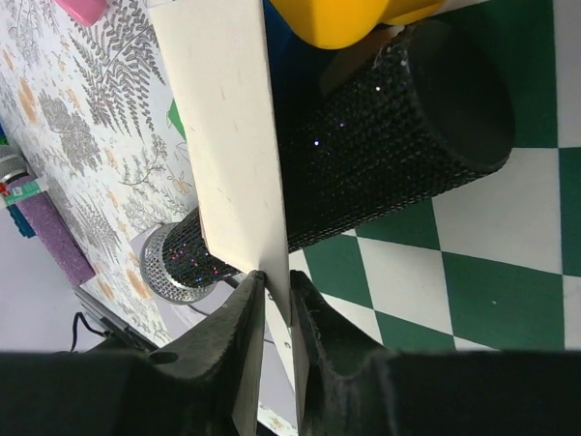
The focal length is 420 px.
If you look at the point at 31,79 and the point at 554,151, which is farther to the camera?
the point at 31,79

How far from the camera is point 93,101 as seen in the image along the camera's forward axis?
315mm

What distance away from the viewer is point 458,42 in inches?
3.65

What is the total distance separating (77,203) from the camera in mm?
506

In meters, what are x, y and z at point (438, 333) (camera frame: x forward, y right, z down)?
(0.164, 0.058, 0.045)

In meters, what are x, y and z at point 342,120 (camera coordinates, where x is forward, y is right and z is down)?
(0.102, 0.013, -0.024)

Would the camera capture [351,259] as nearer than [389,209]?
No

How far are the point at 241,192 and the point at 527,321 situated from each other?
0.10m

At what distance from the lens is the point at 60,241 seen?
0.62 meters

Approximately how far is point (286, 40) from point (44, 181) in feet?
1.94

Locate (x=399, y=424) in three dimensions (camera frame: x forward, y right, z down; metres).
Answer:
(0.030, 0.008, 0.015)

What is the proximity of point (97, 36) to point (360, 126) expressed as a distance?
0.23 metres

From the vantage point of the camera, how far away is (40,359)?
0.107 ft

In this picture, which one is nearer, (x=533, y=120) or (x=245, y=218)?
(x=533, y=120)

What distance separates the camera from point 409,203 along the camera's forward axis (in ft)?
0.35

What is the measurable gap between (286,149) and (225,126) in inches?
0.79

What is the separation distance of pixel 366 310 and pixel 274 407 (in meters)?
0.19

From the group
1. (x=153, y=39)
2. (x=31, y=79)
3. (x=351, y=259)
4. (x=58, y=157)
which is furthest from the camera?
(x=58, y=157)

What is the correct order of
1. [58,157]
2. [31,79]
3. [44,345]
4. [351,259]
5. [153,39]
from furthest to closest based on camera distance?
[44,345] → [58,157] → [31,79] → [153,39] → [351,259]

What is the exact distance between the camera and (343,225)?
125 millimetres

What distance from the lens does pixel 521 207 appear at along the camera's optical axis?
0.12 metres

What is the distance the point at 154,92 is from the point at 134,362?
0.23 m

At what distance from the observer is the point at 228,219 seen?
0.15 meters
